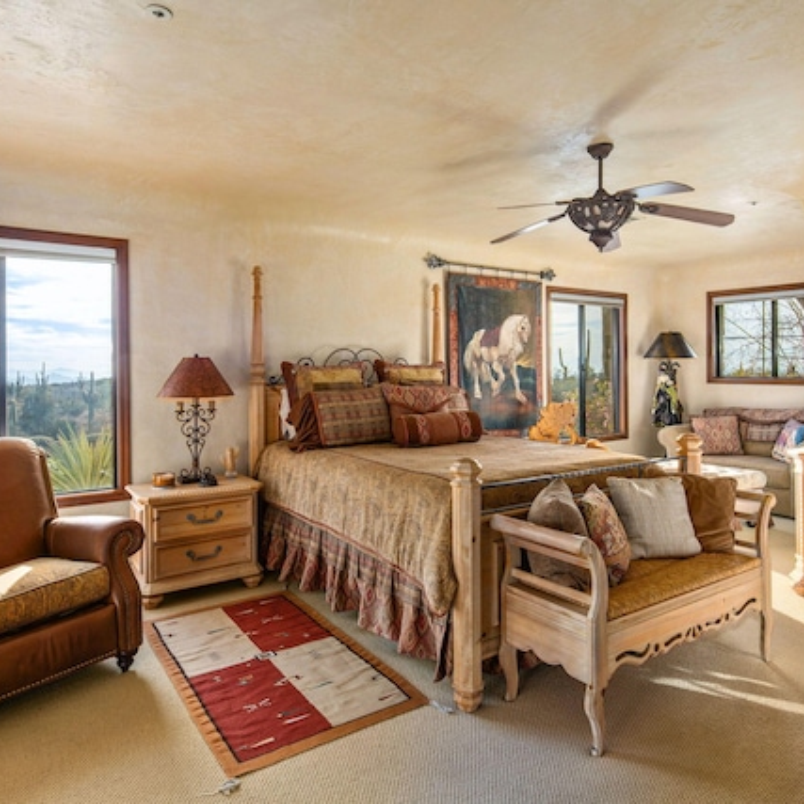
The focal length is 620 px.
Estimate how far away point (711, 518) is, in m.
2.84
